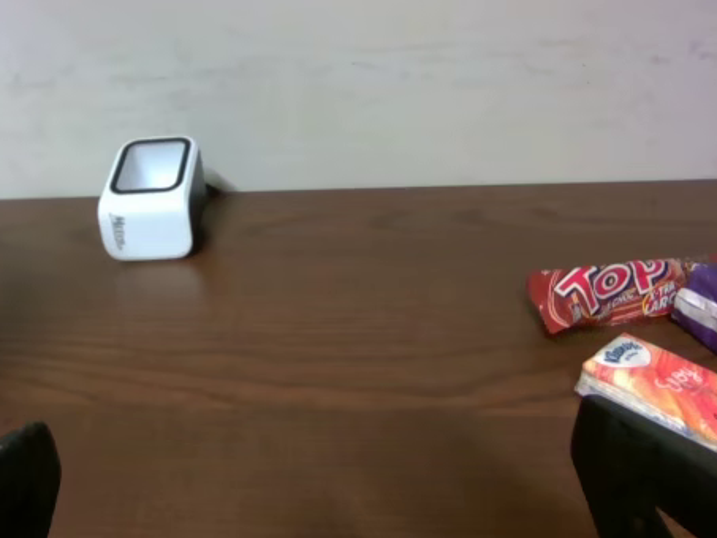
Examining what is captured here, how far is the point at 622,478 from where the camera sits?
8.6 centimetres

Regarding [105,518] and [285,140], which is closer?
[105,518]

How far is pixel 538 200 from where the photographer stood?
22.99 inches

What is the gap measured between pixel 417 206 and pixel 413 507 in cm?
36.5

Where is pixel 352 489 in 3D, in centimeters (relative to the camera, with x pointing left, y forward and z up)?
(0.4, 27.3, -11.7)

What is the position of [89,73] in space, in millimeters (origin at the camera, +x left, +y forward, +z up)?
(291, 523, 212)

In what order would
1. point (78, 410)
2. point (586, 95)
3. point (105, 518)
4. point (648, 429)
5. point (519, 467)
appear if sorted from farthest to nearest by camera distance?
point (586, 95)
point (78, 410)
point (519, 467)
point (105, 518)
point (648, 429)

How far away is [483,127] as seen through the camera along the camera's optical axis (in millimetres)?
571

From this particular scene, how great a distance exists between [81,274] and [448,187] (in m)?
0.41

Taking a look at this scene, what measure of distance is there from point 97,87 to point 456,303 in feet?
1.45

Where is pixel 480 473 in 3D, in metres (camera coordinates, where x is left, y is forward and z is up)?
(-0.064, 0.283, -0.109)

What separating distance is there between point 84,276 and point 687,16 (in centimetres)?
61.9

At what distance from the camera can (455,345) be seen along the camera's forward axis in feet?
1.23

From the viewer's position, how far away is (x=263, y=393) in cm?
33.2

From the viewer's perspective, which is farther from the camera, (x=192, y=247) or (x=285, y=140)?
(x=285, y=140)

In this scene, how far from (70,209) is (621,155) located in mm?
638

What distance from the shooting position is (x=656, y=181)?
0.61 metres

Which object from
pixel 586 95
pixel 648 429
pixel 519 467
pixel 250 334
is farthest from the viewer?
pixel 586 95

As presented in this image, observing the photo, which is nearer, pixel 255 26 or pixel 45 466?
pixel 45 466

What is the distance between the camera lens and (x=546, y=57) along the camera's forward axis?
0.53 metres

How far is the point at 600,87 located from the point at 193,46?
0.42 m

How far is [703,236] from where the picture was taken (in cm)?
50.6

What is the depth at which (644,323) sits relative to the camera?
38.8 cm
